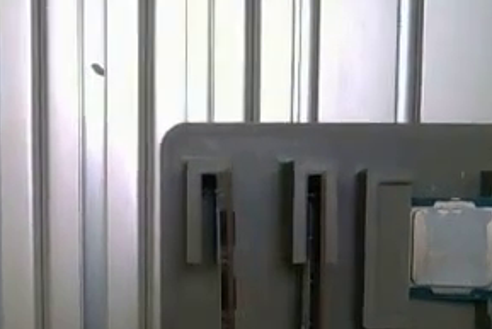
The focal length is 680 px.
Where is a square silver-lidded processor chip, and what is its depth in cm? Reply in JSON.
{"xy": [457, 234], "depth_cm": 24.1}
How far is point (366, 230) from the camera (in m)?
0.241
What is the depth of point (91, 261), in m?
0.255
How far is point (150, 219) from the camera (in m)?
0.254
